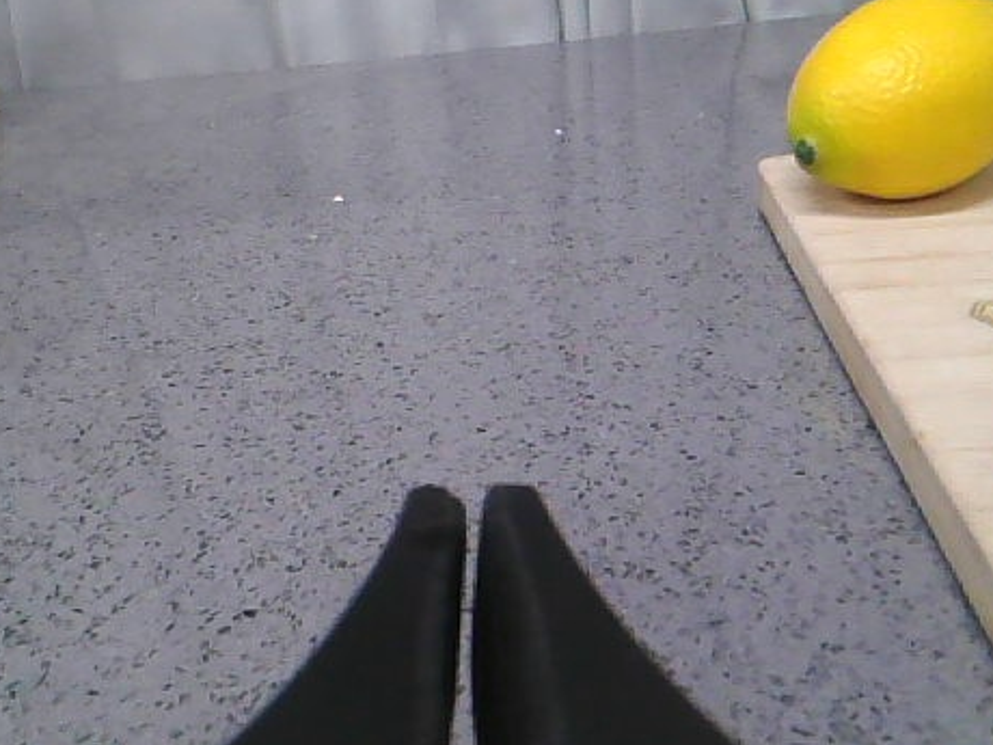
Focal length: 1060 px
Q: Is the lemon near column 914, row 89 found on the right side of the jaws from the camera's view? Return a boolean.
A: True
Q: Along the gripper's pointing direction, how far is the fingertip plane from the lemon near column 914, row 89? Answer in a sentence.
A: The forward offset of the lemon near column 914, row 89 from the gripper's fingertips along the tool axis is 0.232 meters.
